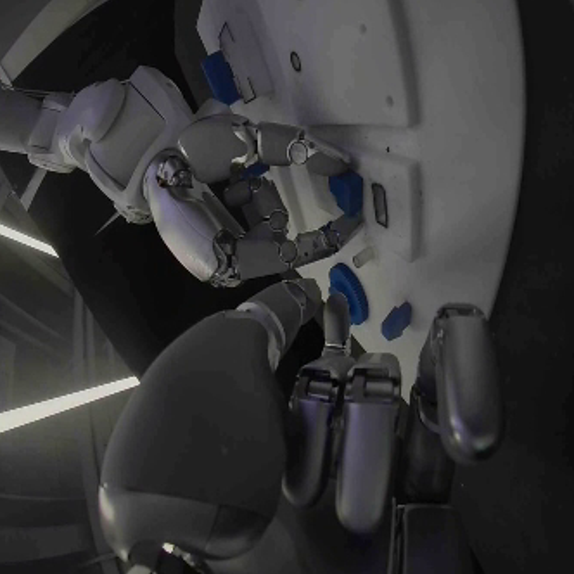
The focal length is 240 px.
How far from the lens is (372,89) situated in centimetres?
10.3

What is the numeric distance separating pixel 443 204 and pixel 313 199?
0.520ft

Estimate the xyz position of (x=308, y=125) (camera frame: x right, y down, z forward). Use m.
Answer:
(0.019, -0.110, 0.186)

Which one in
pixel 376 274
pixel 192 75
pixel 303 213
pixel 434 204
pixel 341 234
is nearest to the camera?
pixel 434 204

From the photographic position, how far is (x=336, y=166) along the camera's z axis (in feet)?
0.487

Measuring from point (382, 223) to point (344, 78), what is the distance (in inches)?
2.95

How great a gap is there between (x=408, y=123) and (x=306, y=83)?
0.278 ft

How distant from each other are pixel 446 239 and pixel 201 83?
54.0 centimetres

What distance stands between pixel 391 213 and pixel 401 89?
2.41 inches

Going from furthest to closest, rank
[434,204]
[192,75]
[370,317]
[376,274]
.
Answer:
[192,75] > [370,317] > [376,274] > [434,204]

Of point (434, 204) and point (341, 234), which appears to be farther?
point (341, 234)

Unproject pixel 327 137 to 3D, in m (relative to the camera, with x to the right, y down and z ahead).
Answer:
(0.032, -0.094, 0.172)

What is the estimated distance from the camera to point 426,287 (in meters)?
0.144

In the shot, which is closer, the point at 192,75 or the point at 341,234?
the point at 341,234

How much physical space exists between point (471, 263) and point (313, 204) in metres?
0.178

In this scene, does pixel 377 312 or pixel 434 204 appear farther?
pixel 377 312

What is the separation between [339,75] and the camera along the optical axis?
11.6 centimetres

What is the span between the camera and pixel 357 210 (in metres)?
0.160

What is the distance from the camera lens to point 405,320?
0.167 m

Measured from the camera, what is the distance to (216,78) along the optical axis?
0.252 metres

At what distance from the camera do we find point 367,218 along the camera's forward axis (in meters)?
0.163

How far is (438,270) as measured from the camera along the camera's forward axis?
0.128 metres

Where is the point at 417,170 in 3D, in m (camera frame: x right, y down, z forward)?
(0.068, -0.051, 0.111)
